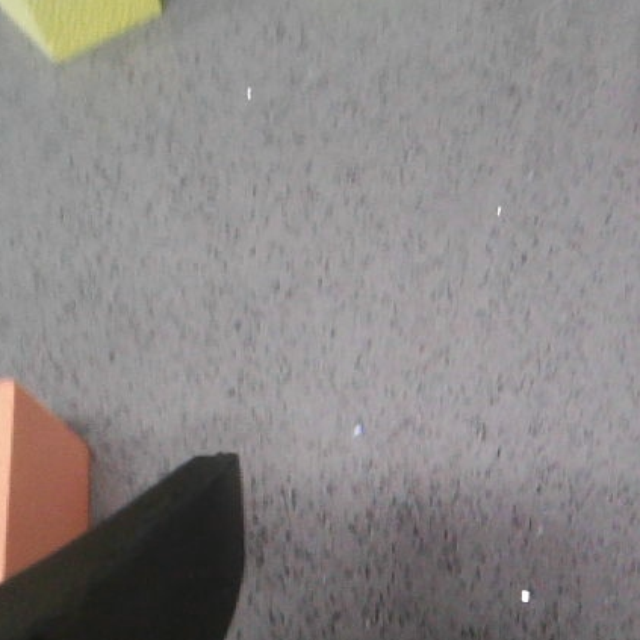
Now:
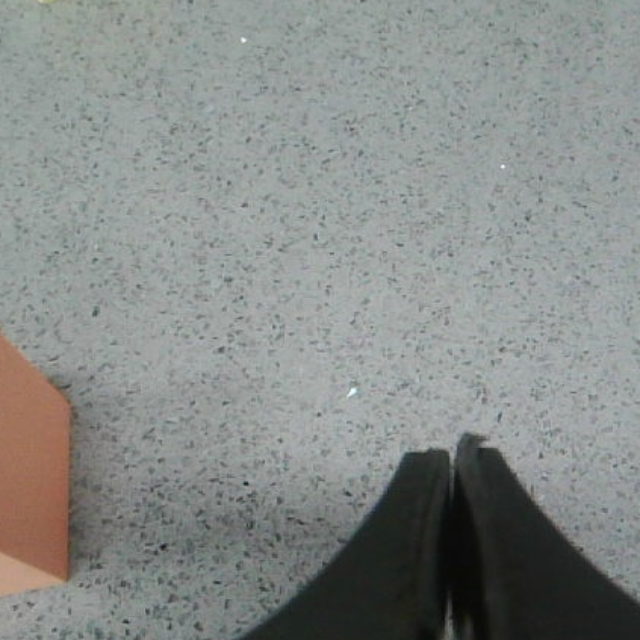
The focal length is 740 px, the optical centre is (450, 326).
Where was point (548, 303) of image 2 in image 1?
[544, 342]
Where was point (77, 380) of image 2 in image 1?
[95, 425]
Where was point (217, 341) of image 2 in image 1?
[227, 384]
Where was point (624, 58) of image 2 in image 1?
[614, 102]
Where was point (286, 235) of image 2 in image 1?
[292, 280]
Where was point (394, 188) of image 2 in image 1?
[395, 232]
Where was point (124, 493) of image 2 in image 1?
hidden
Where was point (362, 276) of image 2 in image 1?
[365, 318]
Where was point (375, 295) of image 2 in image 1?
[378, 337]
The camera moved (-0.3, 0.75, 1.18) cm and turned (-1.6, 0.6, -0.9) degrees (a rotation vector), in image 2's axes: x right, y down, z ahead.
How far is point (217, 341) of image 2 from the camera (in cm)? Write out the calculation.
Same point in image 1: (227, 384)
Lens distortion: small
Without the rotation = (227, 384) rotated by (1.6, -0.6, 0.9) degrees = (218, 360)
Parallax in y = 360 - 341 = 19 px
Pixels from centre = 360 - 326 = 34 px
Depth = (focal length * move down - pixels from centre * move ahead) / parallax = (740 * 0.75 - 34 * 1.18) / 19 = (555 - 40.12) / 19 = 514.88 / 19 = 27.1 cm
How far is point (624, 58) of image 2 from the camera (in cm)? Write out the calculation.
Same point in image 1: (614, 102)
Lens distortion: small
Without the rotation = (614, 102) rotated by (1.6, -0.6, 0.9) degrees = (611, 82)
Parallax in y = 82 - 58 = 24 px
Pixels from centre = 82 - 326 = -244 px
Depth = (focal length * move down - pixels from centre * move ahead) / parallax = (740 * 0.75 - (-244) * 1.18) / 24 = (555 - (-287.92)) / 24 = 842.92 / 24 = 35.1 cm
